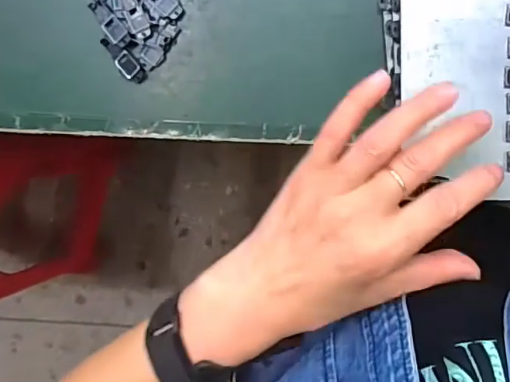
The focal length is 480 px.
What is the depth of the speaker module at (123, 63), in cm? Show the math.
Opposite edges: (104, 38), (142, 82)
True span: about 4.3 cm
Span in the image = sqrt((142 - 104)^2 + (82 - 38)^2) = 58 px
Distance from the camera = focal length * true span / span in the image = 480 * 4.3 / 58 = 35.6 cm
